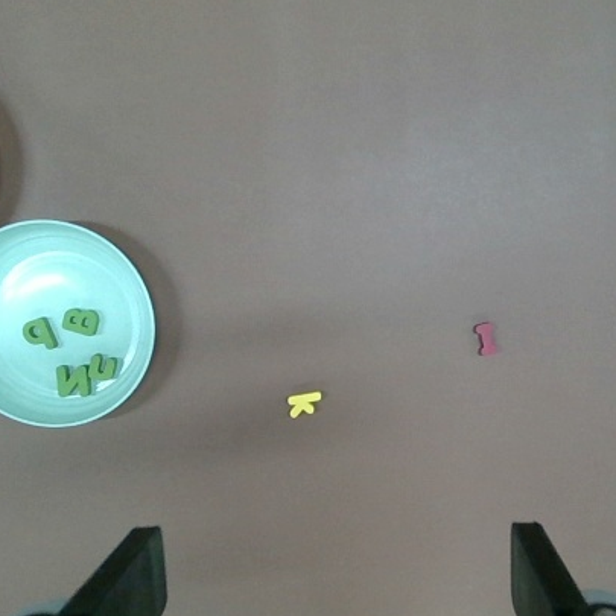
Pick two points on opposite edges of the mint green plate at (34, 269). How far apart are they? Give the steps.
Physical span: about 19.7 cm
Edges: (48, 221), (48, 426)
Span in pixels = 426 - 221 = 205 px
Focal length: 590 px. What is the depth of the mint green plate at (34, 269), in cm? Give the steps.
Distance = focal length * physical span / span in pixels = 590 * 19.7 / 205 = 56.7 cm
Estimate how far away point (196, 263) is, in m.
0.576
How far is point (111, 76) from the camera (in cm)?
55.2
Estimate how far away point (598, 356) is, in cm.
60.4
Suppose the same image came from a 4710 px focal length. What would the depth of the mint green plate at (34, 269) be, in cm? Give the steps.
Distance = focal length * physical span / span in pixels = 4710 * 19.7 / 205 = 452.6 cm
